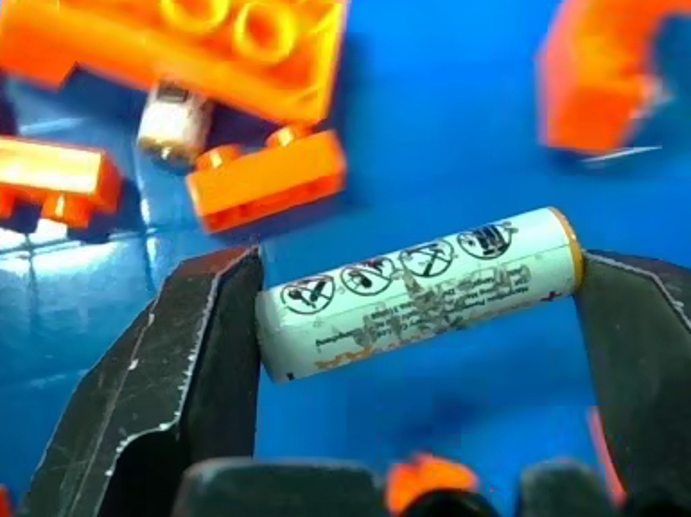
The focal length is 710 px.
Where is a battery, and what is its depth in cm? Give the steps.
Position in the image: (329, 320)
Opposite edges: (260, 341), (578, 243)
Size in the image = √((578 - 260)² + (341 - 243)²) = 333 px
True size ≈ 5.0 cm
Depth = focal length · true size / size in the image = 710 · 5.0 / 333 = 10.7 cm
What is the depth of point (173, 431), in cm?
6.3
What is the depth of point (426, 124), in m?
0.164
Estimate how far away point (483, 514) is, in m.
0.060
